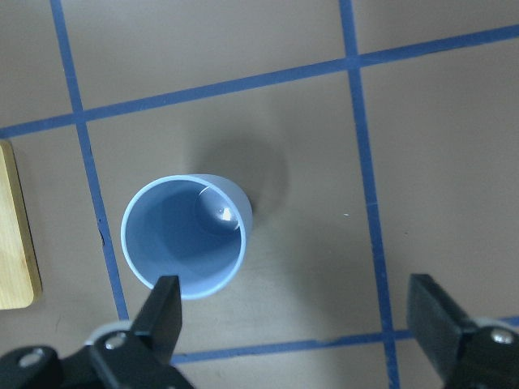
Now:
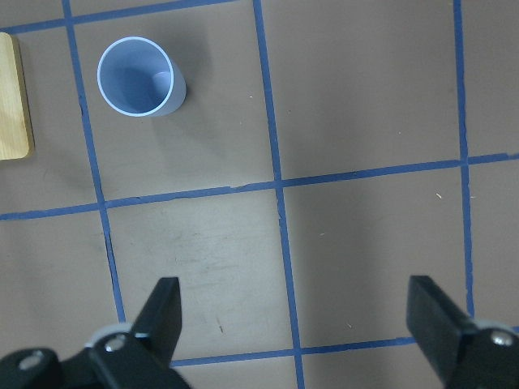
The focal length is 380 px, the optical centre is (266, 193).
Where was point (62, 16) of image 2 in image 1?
[71, 111]
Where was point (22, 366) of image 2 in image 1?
on the gripper
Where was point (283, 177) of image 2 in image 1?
[395, 328]
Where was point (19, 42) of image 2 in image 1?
[14, 149]
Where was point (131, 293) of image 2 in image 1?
out of view
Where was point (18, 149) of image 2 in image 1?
[20, 296]
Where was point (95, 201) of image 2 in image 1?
hidden
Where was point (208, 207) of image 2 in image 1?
[285, 367]
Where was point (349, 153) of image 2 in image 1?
[496, 292]
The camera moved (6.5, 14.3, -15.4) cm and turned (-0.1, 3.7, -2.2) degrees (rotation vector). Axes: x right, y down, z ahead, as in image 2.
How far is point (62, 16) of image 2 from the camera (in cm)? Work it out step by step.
Match in image 1: (71, 111)
Lens distortion: small
Corrected for the turn = (71, 111) rotated by (0.1, -3.7, 2.2) degrees = (42, 99)
Parallax in y = 99 − 16 = 83 px
Pixels from centre = 99 − 193 = -94 px
Depth = (focal length × move down − pixels from centre × move ahead) ÷ parallax = (380 × 14.3 − (-94) × (-15.4)) ÷ 83 = (5434 − 1447.6) ÷ 83 = 3986.4 ÷ 83 = 48.0 cm
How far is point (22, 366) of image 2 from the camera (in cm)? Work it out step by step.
Match in image 1: it moves with the camera, so can't triangulate
Estimated depth ≈ 9.0 cm
